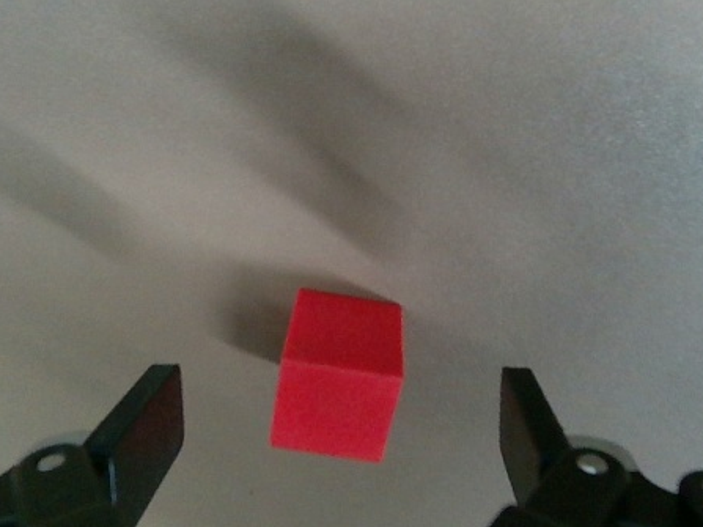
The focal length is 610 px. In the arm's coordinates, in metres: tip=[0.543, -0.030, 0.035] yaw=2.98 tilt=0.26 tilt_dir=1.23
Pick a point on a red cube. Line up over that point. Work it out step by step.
Red cube: pixel (340, 364)
Spot straight below the gripper: (341, 407)
Offset right in the image ≈ 0.000 m
Offset up in the image ≈ 0.013 m
Image right, in the arm's axes = (cos(yaw), sin(yaw)) = (cos(2.98), sin(2.98)) = (-0.987, 0.161)
Image up, in the arm's axes = (-sin(yaw), cos(yaw)) = (-0.161, -0.987)
Move = offset right × image right + offset up × image up = 0.000 × (-0.987, 0.161) + 0.013 × (-0.161, -0.987) = (-0.002, -0.013) m
Goal = tip + move = (0.543, -0.030) + (-0.002, -0.013) = (0.541, -0.043) m
Length of the move = √((-0.002)² + (-0.013)²) = 0.013 m
Lined up before the move (within 0.02 m)? 0.013 < 0.02, so yes
